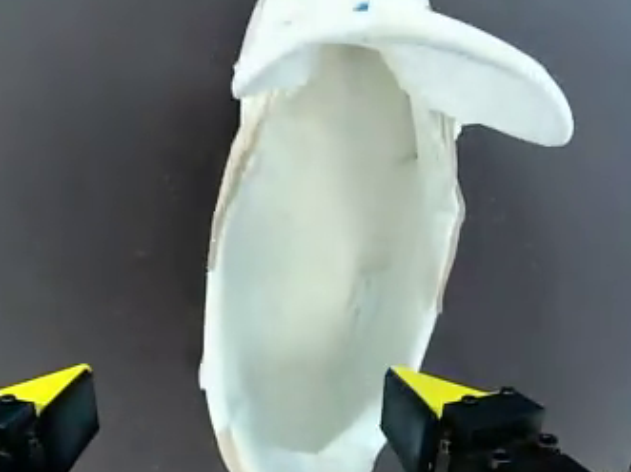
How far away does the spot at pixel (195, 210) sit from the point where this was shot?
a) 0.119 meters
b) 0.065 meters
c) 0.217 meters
c) 0.217 meters
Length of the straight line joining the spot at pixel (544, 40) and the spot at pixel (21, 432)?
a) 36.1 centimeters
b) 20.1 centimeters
a) 36.1 centimeters
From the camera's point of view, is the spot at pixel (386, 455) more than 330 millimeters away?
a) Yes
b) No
b) No
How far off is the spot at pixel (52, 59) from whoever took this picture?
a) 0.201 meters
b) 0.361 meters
a) 0.201 meters
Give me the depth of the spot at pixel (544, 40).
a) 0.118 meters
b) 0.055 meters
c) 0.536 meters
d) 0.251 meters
d) 0.251 meters
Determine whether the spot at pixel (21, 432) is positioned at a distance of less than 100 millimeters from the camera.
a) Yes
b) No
a) Yes
